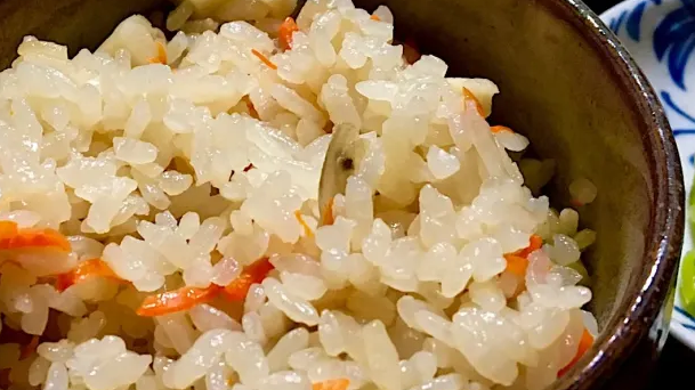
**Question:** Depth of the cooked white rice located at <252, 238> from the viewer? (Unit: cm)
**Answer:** 24.4

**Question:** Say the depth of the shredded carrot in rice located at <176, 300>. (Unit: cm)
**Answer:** 23.9

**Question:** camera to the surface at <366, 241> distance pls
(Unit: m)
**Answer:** 0.241

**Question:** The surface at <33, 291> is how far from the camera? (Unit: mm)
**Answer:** 239

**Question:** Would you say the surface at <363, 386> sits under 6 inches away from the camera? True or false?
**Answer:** false

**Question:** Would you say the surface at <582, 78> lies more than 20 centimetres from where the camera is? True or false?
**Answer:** true

